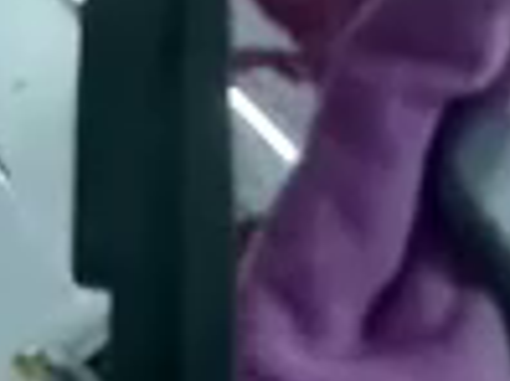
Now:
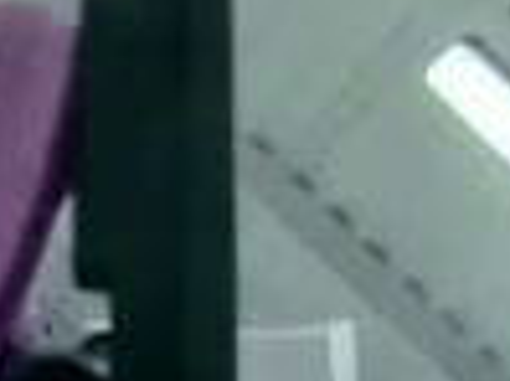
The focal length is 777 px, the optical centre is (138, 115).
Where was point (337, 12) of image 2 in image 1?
out of view
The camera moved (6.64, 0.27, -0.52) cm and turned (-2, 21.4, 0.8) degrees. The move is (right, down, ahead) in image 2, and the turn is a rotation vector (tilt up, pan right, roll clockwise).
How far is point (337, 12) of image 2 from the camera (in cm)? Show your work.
In image 1: out of view, so can't triangulate
Depth ≈ 263.3 cm
